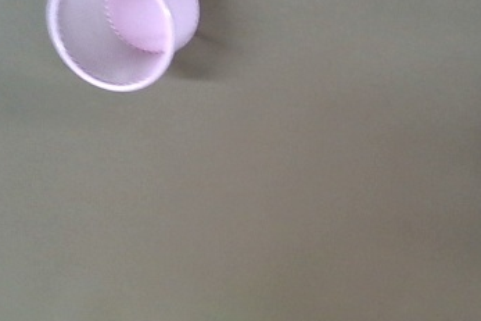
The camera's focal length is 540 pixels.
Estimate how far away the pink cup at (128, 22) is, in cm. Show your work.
Physical size: about 11.9 cm
Endpoints: (50, 34), (198, 13)
Size in the image = sqrt((198 - 50)^2 + (34 - 13)^2) = 149 px
Depth = focal length * physical size / size in the image = 540 * 11.9 / 149 = 43.1 cm
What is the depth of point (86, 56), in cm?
41.0
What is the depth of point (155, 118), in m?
0.510
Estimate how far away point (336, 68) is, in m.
0.478
